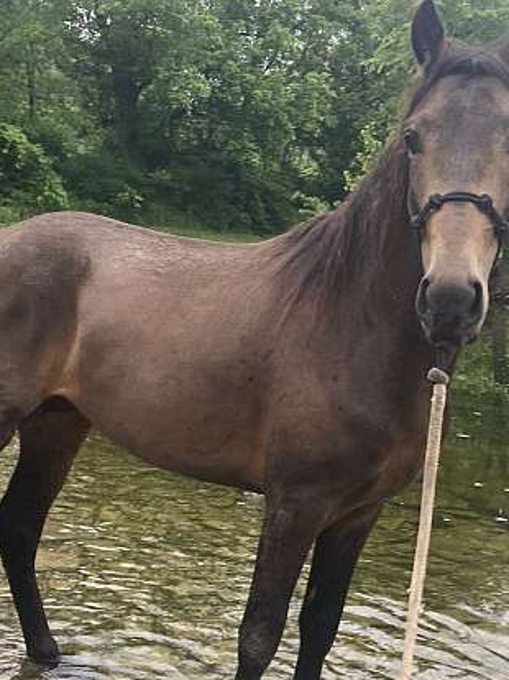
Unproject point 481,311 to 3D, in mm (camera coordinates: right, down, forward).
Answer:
(670, -85, 2611)

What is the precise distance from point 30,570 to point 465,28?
65.1 ft

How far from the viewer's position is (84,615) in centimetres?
490

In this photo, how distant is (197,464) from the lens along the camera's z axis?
147 inches

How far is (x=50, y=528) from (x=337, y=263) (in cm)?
352

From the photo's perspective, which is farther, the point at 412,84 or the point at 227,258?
the point at 227,258

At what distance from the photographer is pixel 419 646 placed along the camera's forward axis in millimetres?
4833

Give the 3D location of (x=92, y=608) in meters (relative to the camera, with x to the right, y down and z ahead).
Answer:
(-0.87, 1.45, 4.99)

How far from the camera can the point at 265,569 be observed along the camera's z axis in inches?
135

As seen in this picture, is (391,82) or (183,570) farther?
(391,82)

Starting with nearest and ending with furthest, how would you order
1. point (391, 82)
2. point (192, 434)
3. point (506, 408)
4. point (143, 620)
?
1. point (192, 434)
2. point (143, 620)
3. point (506, 408)
4. point (391, 82)

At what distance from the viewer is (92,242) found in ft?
13.4

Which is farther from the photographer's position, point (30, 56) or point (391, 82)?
point (30, 56)

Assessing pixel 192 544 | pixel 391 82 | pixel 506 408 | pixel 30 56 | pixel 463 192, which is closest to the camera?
pixel 463 192

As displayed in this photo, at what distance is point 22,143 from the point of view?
3096 cm

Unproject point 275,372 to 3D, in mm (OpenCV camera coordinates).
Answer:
(81, 122, 3478)

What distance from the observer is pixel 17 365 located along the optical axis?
3905mm

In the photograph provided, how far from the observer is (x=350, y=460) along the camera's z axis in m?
3.28

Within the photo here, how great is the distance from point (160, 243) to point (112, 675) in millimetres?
2012

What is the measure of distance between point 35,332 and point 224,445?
982 millimetres

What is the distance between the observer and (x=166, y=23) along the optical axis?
116 ft

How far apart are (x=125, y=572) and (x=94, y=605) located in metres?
0.49

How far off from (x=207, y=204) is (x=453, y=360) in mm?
35499
